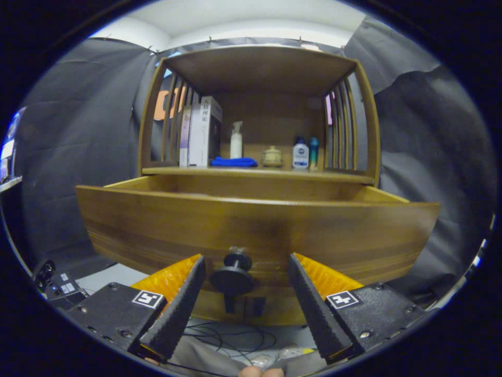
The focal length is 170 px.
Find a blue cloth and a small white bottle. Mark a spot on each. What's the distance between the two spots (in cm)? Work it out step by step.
Blue cloth: pixel (244, 163), depth ≈ 51.0 cm
Small white bottle: pixel (235, 142), depth ≈ 59.0 cm
Gap in the image plane ≈ 11.2 cm
Depth gap = 59.0 − 51.0 = 8.0 cm
Total distance = √(gap in the image plane² + depth gap²) = √(11.2² + 8.0²) = 13.8 cm
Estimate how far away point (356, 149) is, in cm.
37.6
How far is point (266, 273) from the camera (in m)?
0.148
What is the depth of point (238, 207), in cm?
13.3
